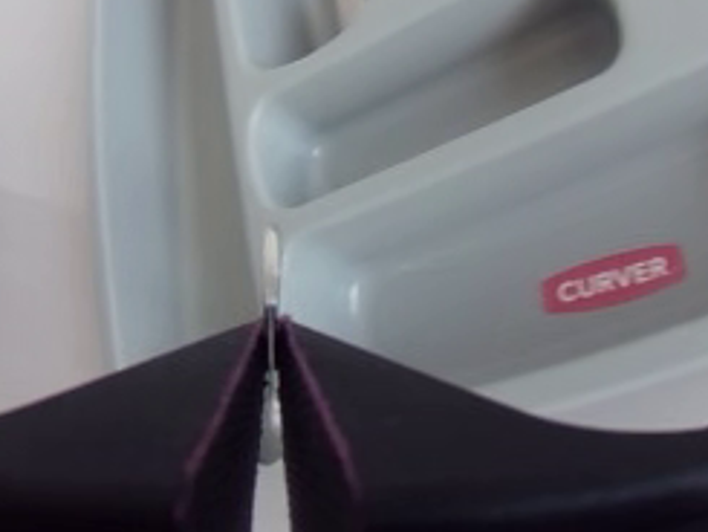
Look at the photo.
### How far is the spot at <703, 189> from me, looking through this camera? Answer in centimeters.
16.5 cm or so.

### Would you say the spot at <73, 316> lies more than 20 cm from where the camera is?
yes

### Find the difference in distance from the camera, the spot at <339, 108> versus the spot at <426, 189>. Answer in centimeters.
By about 4.0 cm.

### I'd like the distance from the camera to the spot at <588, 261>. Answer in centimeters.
I'd estimate 18.1 cm.

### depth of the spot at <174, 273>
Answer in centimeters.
Around 27.5 cm.

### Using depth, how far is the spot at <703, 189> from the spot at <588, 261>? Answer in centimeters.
Around 3.9 cm, point to point.

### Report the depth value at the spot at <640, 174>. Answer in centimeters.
I'd say 17.2 cm.

